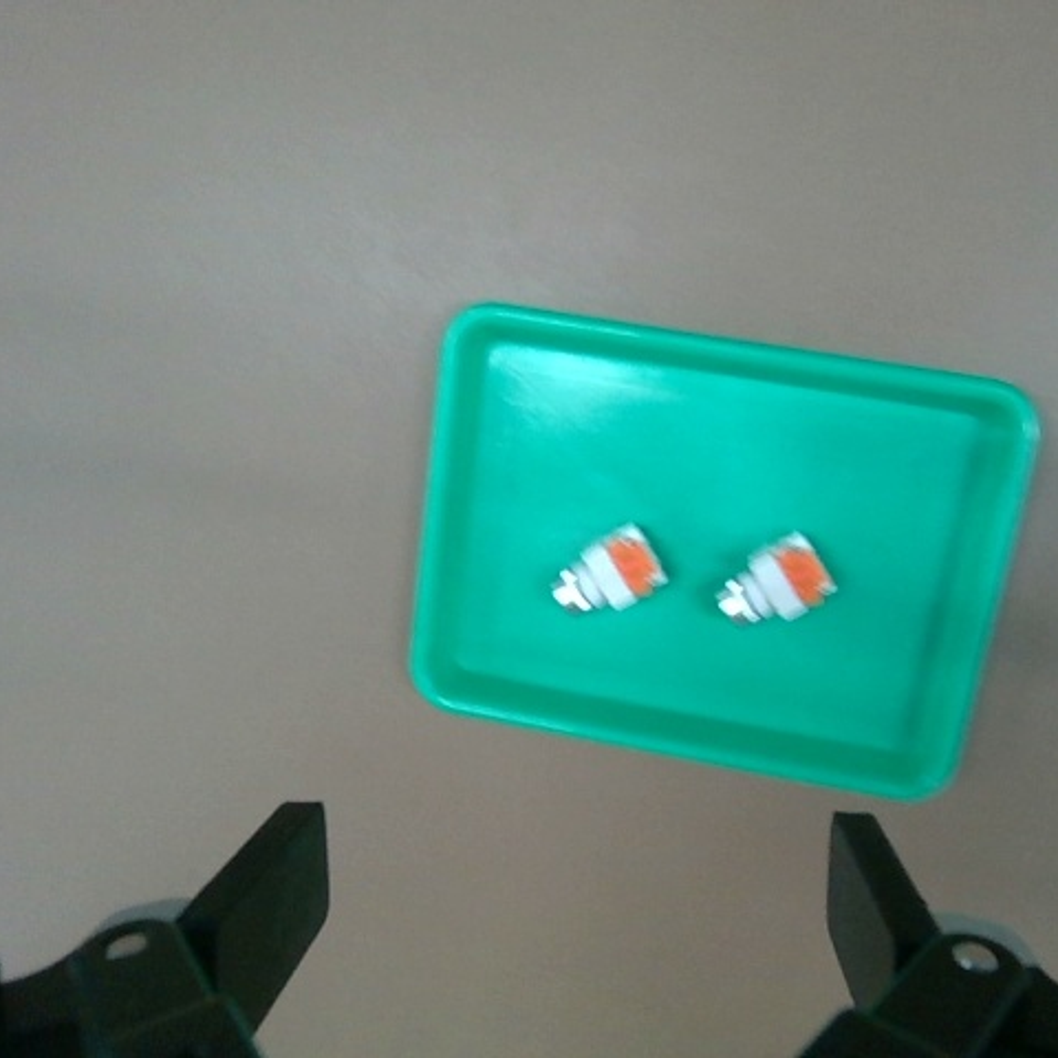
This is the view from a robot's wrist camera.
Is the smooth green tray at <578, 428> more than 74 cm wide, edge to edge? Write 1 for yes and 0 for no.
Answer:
0
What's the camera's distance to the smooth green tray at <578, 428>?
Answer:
In this image, the depth of the smooth green tray at <578, 428> is roughly 52 cm.
